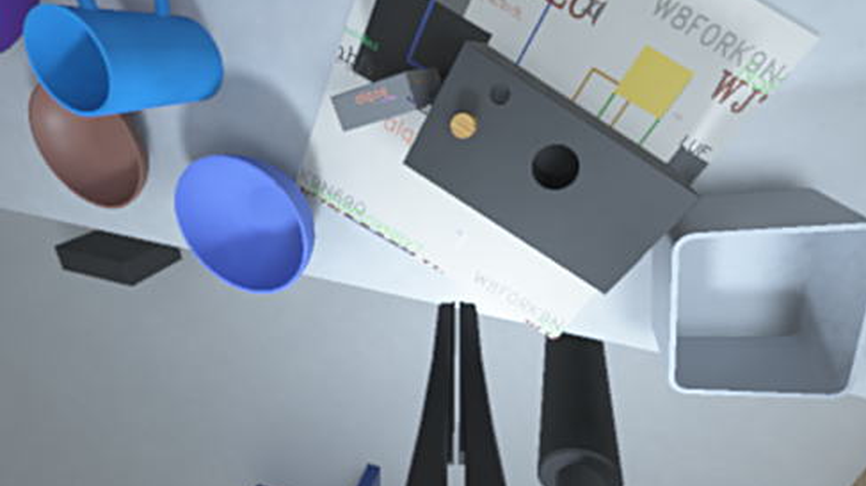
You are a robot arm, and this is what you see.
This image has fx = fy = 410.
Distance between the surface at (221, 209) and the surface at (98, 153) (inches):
6.3
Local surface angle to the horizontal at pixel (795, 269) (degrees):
0
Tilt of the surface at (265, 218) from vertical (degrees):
90
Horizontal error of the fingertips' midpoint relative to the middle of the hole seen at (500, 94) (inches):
1.9
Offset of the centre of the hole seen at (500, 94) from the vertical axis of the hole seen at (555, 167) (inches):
2.2
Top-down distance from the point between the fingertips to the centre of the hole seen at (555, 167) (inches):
1.1
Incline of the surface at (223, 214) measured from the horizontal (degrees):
48
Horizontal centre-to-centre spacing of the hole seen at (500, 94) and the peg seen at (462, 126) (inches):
1.1
